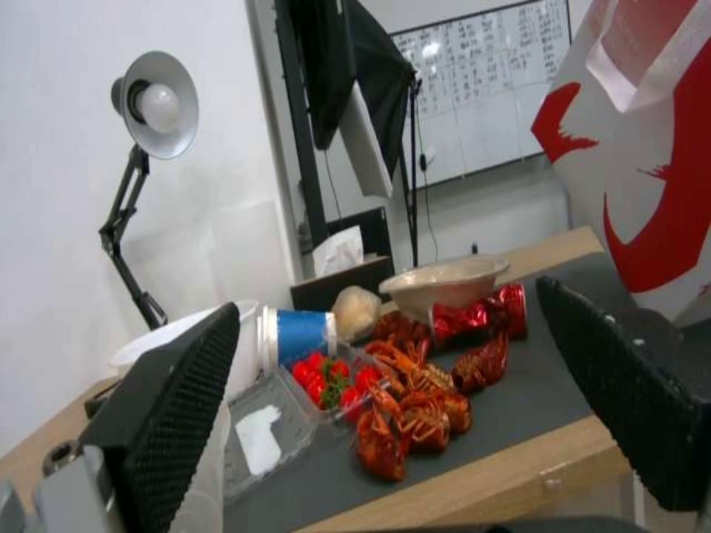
Looking through the camera, the spot at pixel (179, 32) is about 32.3 in away.
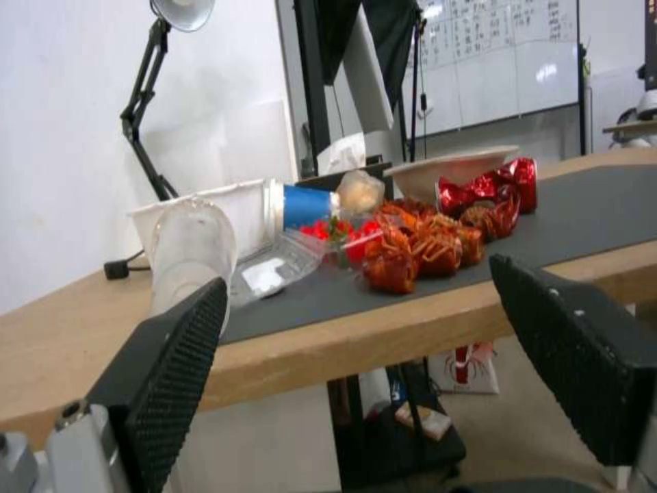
Looking through the camera, the spot at pixel (202, 173) is about 33.3 in away.
